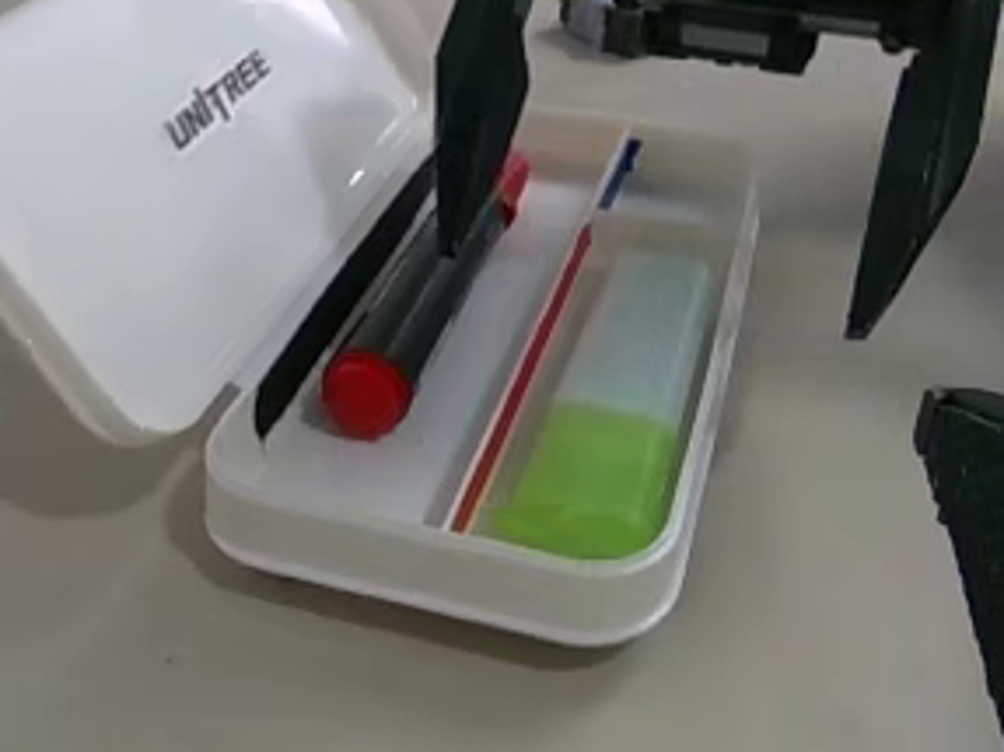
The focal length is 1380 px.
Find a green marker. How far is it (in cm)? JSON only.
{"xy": [596, 480], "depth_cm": 25.8}
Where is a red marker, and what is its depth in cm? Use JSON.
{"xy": [372, 382], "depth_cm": 28.0}
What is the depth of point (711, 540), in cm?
26.1
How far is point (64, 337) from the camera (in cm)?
24.9
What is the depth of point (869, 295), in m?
0.26
